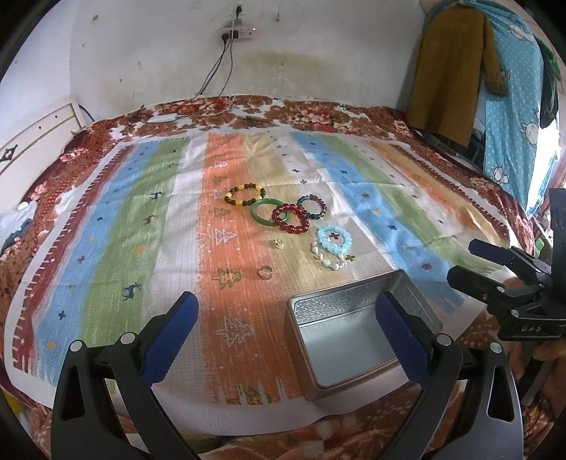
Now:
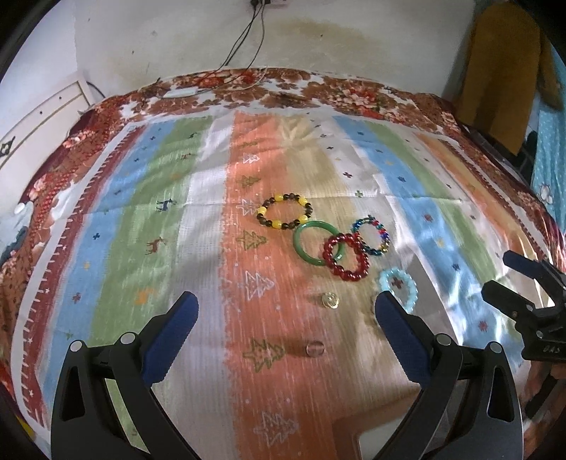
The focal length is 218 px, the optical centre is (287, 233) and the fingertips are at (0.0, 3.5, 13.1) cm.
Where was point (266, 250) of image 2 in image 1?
[231, 217]
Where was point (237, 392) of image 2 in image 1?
[205, 303]
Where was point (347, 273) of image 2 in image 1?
[290, 227]
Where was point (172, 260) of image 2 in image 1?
[162, 228]
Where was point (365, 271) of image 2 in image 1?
[305, 227]
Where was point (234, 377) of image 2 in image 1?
[203, 292]
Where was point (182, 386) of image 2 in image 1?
[163, 300]
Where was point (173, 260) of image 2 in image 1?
[163, 227]
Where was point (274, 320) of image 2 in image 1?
[235, 257]
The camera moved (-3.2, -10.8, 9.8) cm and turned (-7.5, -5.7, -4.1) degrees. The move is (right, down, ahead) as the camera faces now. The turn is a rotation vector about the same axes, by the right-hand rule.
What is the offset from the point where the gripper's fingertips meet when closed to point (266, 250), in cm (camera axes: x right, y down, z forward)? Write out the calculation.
Match in image 1: (231, 217)
Lens distortion: small
With the camera's turn undone = (231, 217) rotated by (7.5, 5.7, 4.1) degrees = (255, 185)
Disparity in y = 185 - 250 = -65 px
Pixels from centre = 185 - 233 = -48 px
Depth = (focal length * move down - pixels from centre * move ahead) / disparity = (218 * (-10.8) - (-48) * 9.8) / (-65) = (-2354.4 - (-470.4)) / (-65) = -1884 / (-65) = 29.0 cm
Right of the camera = (x - centre x) * depth / focal length = (266 - 287) * 29.0 / 218 = -2.8 cm
Down from the camera = (y - centre y) * depth / focal length = (250 - 233) * 29.0 / 218 = 2.3 cm
Offset = (right, down, depth) - fingertips = (-2.8, 2.3, 29.0) - (0.0, 3.5, 13.1) = (-2.8, -1.2, 15.9) cm
Between the fingers? no
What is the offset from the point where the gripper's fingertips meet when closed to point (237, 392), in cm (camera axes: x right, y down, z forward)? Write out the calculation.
Match in image 1: (205, 303)
Lens distortion: too large to triangulate
Depth: about 16.7 cm
Right of the camera: about -4.8 cm
Down from the camera: about 15.5 cm
Offset = (right, down, depth) - fingertips = (-4.8, 15.5, 16.7) - (0.0, 3.5, 13.1) = (-4.8, 12.0, 3.6) cm
Between the fingers? no
